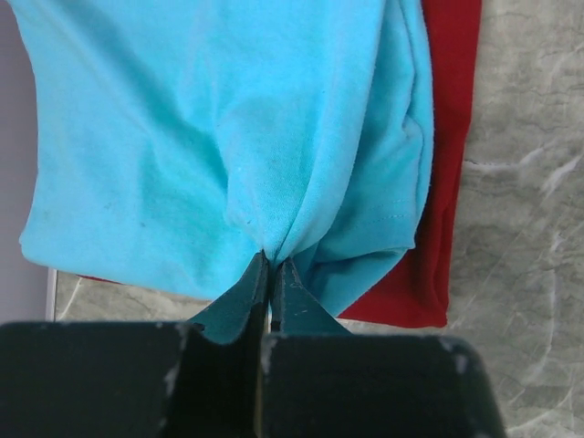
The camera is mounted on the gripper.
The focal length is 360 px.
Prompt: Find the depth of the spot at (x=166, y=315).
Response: It's 270 mm away.

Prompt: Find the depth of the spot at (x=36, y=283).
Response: It's 318 mm away.

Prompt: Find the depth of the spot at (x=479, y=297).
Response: It's 194 mm away.

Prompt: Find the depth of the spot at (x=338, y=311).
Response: It's 158 mm away.

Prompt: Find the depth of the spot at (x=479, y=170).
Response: It's 185 mm away.

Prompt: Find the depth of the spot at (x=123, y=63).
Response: It's 196 mm away.

